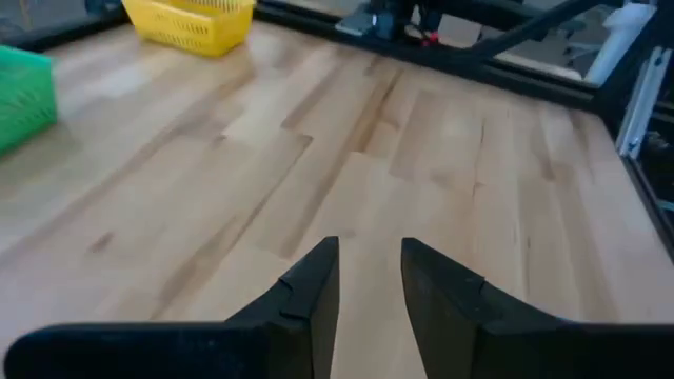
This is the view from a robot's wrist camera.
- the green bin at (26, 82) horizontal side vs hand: Left.
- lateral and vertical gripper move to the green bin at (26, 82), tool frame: 27 centimeters to the left, then 5 centimeters up.
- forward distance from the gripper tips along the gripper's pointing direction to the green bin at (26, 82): 20 centimeters.
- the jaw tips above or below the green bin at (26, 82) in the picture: Below.
